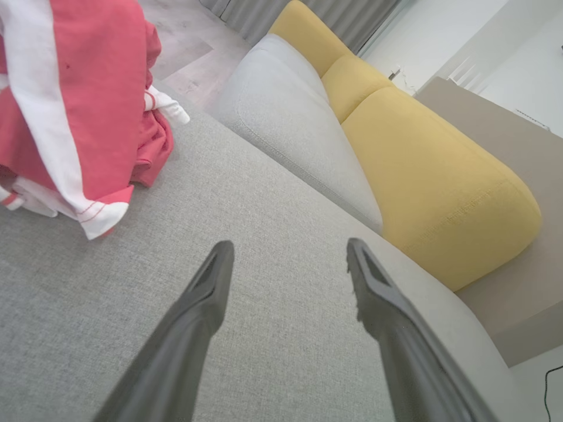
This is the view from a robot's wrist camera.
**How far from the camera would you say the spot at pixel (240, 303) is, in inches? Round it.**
10 inches

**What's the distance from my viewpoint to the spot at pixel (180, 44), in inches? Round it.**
72 inches

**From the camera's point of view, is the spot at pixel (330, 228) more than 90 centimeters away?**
no

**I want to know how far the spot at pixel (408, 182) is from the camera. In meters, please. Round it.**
0.94 meters

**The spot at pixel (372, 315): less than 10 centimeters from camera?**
yes

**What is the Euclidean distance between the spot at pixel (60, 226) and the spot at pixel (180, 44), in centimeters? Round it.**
200 centimeters

